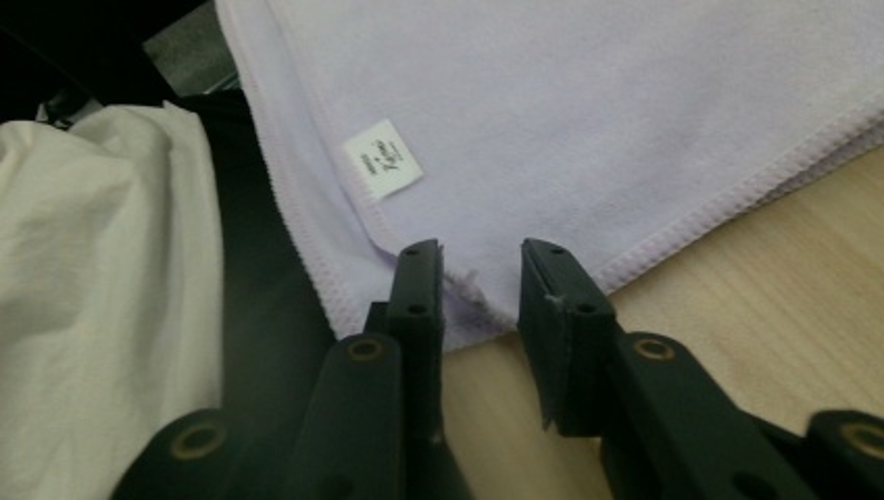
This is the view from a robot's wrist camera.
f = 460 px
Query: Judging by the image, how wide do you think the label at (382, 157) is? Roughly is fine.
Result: Something like 2 centimeters.
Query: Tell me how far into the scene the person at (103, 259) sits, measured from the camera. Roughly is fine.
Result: About 21 centimeters from the camera.
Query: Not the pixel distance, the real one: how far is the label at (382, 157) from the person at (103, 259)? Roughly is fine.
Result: Around 15 centimeters.
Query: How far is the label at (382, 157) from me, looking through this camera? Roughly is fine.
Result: Looks like 16 centimeters.
